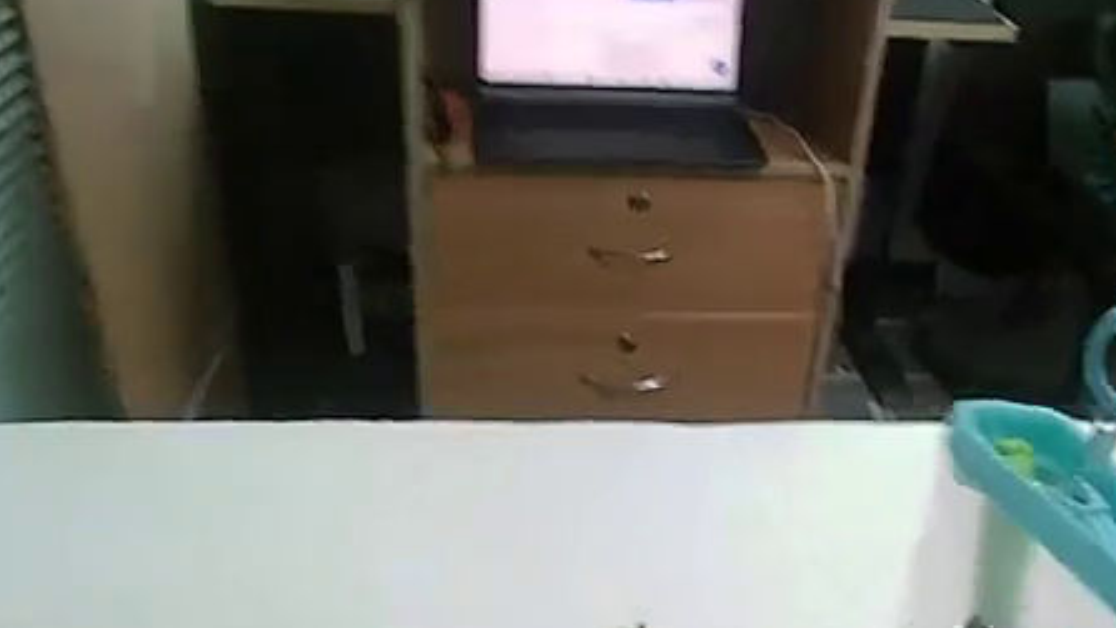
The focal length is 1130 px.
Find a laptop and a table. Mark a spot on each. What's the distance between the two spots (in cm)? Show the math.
Laptop: pixel (616, 1), depth ≈ 139.9 cm
Table: pixel (291, 551), depth ≈ 49.4 cm
Difference across the image ≈ 58.4 cm
Depth difference = 139.9 − 49.4 = 90.5 cm
Total distance = √(difference across the image² + depth difference²) = √(58.4² + 90.5²) = 107.7 cm
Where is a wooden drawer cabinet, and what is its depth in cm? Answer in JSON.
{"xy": [626, 286], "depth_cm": 137.2}
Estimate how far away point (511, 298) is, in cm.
134.8
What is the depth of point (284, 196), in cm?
170.7
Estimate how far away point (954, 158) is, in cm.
200.2
